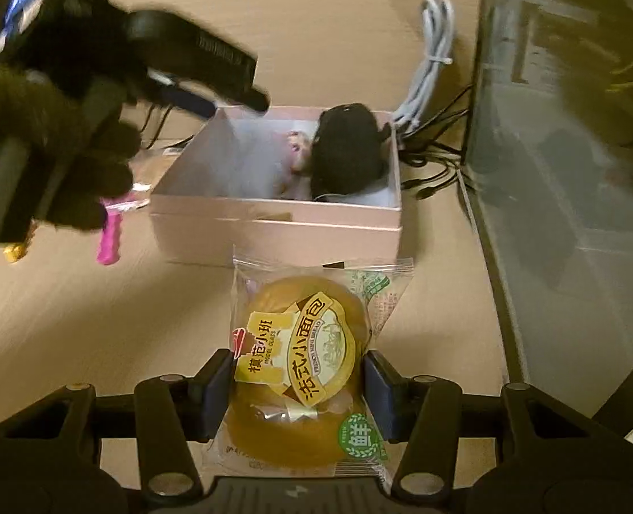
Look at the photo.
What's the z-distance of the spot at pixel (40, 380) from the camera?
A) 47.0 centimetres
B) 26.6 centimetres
B) 26.6 centimetres
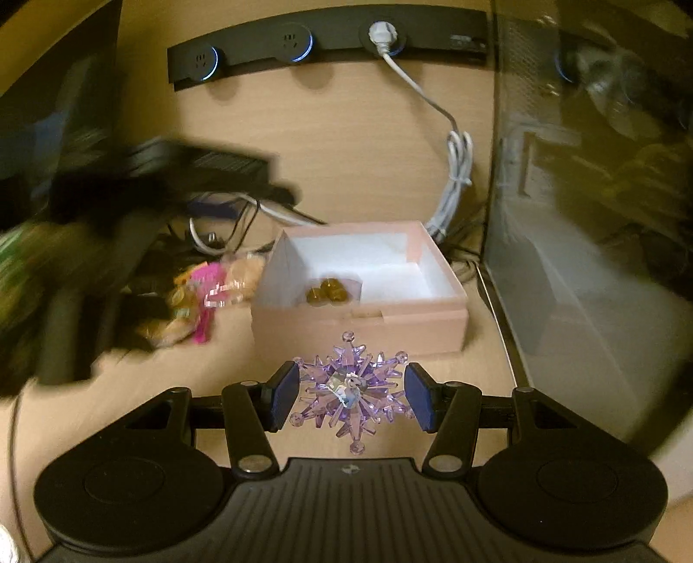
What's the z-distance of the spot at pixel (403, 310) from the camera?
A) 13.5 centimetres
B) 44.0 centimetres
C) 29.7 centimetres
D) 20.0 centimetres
C) 29.7 centimetres
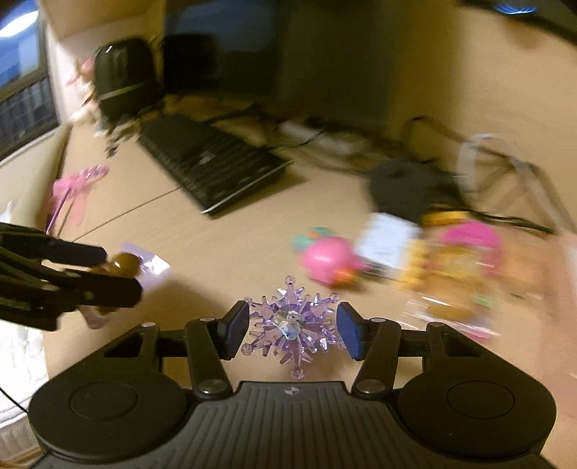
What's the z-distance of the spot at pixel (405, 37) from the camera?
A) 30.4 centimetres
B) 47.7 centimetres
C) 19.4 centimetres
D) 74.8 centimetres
A) 30.4 centimetres
